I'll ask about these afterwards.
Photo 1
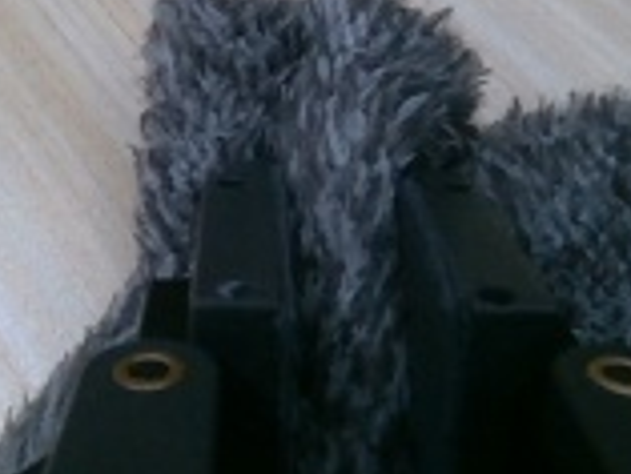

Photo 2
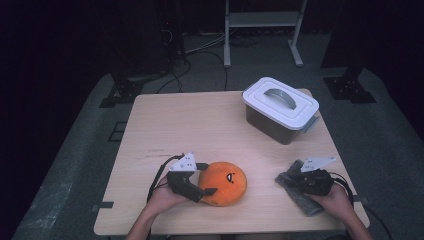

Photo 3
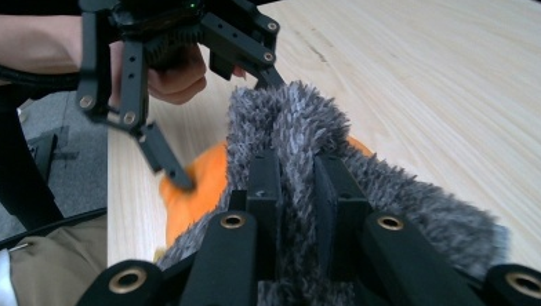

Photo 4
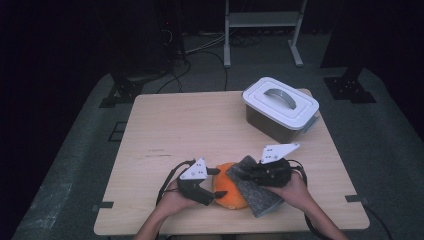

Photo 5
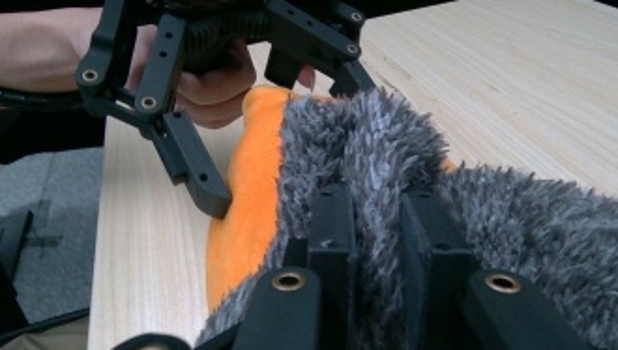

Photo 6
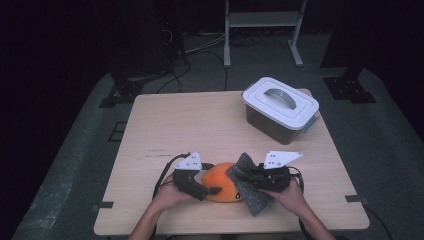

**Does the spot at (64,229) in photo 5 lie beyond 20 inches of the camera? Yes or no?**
yes

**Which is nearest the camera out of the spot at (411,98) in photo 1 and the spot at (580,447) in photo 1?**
spot at (580,447) in photo 1

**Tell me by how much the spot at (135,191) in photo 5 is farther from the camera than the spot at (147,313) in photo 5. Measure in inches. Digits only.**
3.3

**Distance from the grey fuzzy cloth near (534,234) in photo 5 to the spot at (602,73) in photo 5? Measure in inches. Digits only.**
15.0

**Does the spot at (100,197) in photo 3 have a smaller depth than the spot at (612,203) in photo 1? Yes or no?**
no

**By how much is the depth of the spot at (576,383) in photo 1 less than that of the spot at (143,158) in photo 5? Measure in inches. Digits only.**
10.7

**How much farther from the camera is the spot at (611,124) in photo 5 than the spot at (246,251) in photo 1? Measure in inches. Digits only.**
9.1

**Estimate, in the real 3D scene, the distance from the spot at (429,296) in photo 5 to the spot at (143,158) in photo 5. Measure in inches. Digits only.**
12.5

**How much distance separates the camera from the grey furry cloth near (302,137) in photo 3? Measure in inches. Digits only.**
3.7

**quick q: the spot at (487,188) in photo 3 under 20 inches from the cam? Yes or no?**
yes

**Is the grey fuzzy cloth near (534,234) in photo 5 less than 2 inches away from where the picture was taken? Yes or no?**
no

